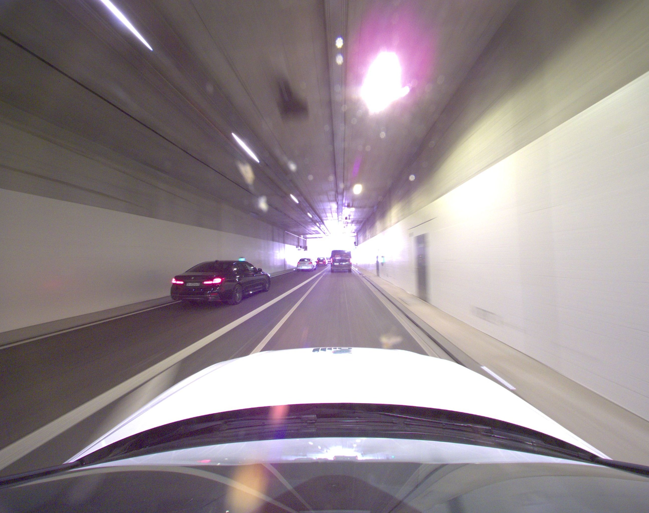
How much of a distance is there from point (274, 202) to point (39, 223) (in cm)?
1052

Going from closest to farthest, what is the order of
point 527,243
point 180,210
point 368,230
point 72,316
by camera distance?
point 527,243 → point 72,316 → point 180,210 → point 368,230

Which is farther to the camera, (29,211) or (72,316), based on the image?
(72,316)

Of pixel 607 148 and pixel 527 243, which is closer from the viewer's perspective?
pixel 607 148

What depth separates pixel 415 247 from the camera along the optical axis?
29.0ft

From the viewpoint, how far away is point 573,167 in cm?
275

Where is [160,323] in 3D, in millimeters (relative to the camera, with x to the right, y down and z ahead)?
(-4193, 1669, 6056)

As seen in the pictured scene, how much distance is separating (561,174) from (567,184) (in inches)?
6.5

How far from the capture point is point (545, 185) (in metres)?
3.16

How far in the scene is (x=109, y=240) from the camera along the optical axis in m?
7.46

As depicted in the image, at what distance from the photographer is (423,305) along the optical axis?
290 inches

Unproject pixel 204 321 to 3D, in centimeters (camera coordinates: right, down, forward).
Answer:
(-315, 167, 616)

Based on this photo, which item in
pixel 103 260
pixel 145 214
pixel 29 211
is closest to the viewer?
pixel 29 211

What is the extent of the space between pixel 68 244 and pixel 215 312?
13.4ft

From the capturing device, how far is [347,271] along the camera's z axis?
78.7 ft

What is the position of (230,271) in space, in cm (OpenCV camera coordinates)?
(-327, 54, 805)

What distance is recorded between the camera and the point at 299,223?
25.0m

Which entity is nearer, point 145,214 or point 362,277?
point 145,214

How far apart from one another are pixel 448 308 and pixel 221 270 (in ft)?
21.9

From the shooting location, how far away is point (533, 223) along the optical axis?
337cm

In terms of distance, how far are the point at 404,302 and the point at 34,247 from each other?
32.2ft

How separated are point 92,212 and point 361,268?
2458cm

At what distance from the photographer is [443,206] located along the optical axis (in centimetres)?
632
